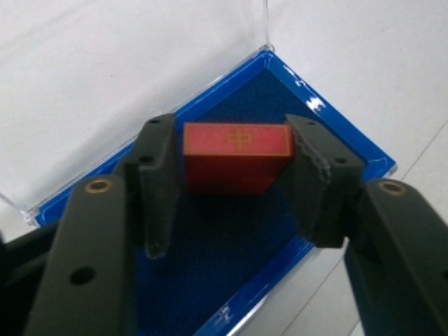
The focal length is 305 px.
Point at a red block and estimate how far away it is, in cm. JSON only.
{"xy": [237, 159], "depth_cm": 8.2}
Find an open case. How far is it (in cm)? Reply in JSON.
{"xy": [227, 237], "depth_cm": 12.2}
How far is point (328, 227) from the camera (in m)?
0.077
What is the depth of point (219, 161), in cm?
8.4
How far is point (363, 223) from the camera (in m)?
0.066
